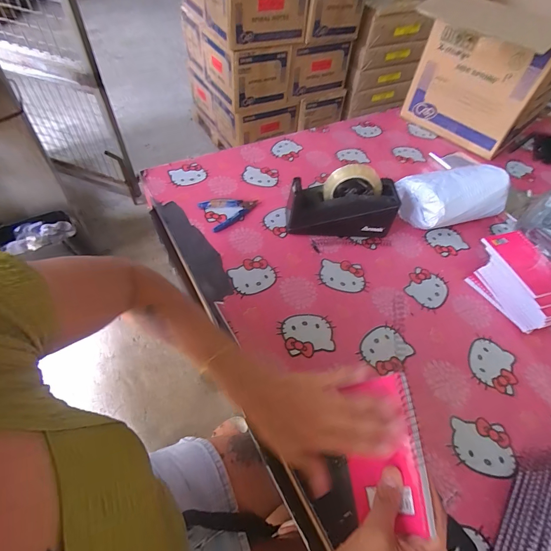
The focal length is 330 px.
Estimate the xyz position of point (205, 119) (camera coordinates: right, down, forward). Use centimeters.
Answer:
(-52.2, -115.7, 245.5)

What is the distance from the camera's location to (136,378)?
1360mm

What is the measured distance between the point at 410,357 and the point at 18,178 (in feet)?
4.874

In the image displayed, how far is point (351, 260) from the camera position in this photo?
2.050ft

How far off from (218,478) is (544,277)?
63.6cm

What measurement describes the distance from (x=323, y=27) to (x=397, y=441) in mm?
2197

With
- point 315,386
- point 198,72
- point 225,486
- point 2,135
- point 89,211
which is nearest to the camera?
point 315,386

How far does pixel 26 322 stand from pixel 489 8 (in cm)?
132.5

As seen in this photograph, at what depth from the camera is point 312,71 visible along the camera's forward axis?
2027 millimetres

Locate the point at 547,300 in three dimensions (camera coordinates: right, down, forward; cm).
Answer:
(43.6, 4.0, 52.3)

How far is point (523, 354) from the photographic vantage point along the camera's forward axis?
52.6 cm

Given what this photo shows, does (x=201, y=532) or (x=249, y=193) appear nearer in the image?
(x=201, y=532)

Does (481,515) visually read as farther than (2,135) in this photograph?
No

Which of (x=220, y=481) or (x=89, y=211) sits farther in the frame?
(x=89, y=211)

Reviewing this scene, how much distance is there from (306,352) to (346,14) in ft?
6.984

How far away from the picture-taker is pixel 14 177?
4.106 ft

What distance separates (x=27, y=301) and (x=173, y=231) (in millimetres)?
425

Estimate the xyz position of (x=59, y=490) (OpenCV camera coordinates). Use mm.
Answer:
(-137, 137, 209)

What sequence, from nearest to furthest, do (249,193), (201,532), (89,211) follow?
(201,532), (249,193), (89,211)

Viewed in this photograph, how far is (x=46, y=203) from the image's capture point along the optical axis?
4.510ft

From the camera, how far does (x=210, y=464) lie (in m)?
0.552

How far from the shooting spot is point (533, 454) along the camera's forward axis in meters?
0.417

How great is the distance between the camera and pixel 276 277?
58.5 centimetres
